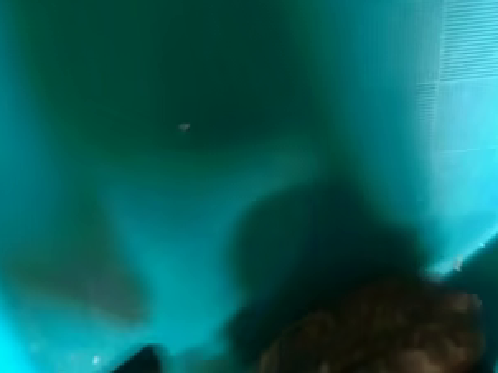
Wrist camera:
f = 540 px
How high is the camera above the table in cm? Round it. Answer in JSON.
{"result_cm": 7}
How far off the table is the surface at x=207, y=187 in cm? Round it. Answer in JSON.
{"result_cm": 0}
